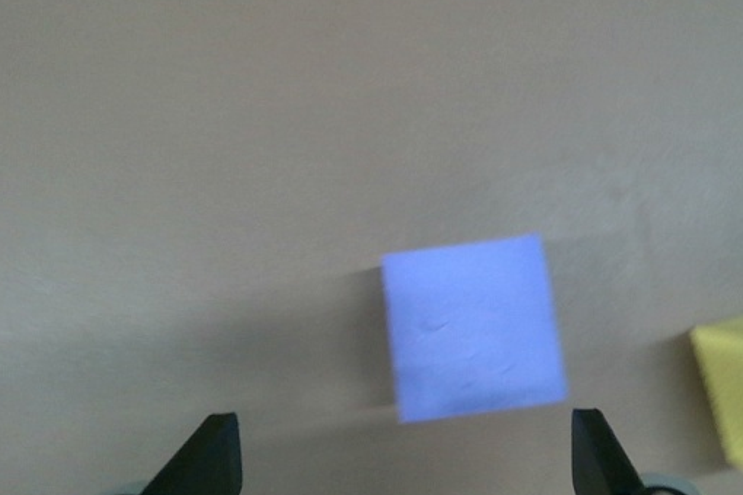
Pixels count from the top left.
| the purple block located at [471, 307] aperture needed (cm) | 5.8 |
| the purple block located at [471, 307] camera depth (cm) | 20.1 |
